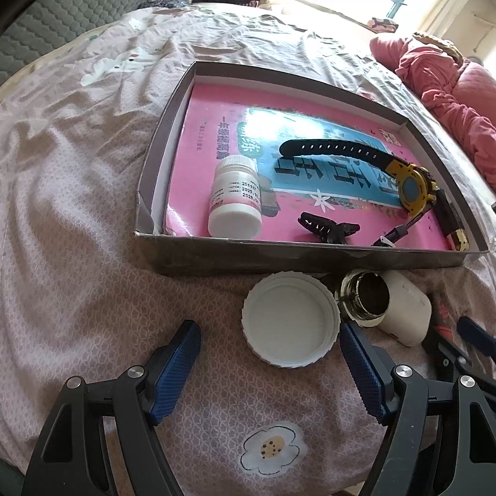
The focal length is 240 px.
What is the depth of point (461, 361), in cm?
11.4
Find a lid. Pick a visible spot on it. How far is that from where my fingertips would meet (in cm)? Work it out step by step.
Where the fingertips would meet: pixel (271, 322), depth ≈ 13.1 cm
Lid: pixel (289, 318), depth ≈ 11.4 cm
Ahead = object depth - fingertip depth = 11.4 - 13.1 = -1.7 cm
Right of the fingertips ≈ 0.9 cm
Down from the fingertips ≈ -0.6 cm
Distance = √(ahead² + right² + down²) = √((-1.7)² + 0.9² + (-0.6)²) = 2.0 cm
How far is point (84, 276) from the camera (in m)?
0.091
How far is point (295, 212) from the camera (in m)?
0.151
